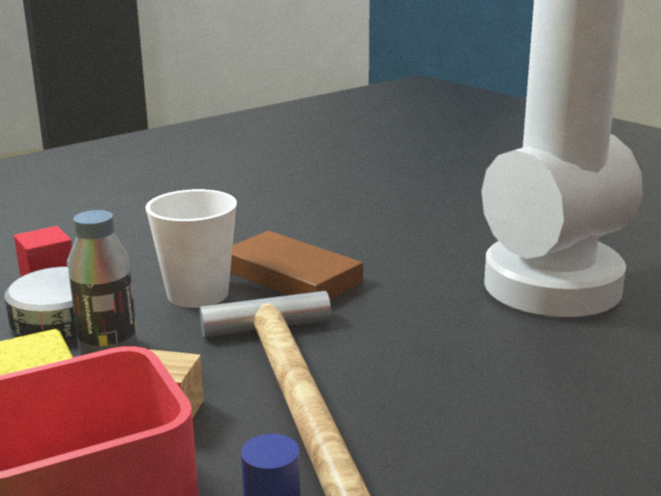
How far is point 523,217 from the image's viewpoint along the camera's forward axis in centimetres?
78.6

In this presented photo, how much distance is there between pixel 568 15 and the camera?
2.363 ft

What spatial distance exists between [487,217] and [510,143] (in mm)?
505

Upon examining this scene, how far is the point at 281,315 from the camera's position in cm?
76.1

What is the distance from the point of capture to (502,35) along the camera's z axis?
1.961 m

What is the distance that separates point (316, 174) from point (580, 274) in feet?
1.514

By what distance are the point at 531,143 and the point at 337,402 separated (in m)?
0.286

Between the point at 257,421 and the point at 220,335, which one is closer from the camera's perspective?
the point at 257,421

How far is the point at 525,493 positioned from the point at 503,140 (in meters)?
0.813

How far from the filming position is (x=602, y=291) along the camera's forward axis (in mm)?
789

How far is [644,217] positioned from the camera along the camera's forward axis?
3.349ft

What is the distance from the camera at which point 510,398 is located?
2.220ft

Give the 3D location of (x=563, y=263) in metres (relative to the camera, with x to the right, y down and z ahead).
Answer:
(0.206, 0.014, 0.800)

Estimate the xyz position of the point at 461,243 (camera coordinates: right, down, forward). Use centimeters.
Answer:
(13.9, -0.5, 95.6)

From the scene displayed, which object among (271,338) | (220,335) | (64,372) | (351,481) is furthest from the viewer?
(220,335)

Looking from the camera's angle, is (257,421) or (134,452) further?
(257,421)

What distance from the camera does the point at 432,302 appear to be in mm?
826

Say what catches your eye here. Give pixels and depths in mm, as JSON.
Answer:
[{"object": "cube", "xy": [42, 250], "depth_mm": 850}, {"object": "box", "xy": [294, 266], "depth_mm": 850}, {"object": "hammer", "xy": [294, 377], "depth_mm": 660}, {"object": "cup", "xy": [193, 244], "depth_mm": 788}]
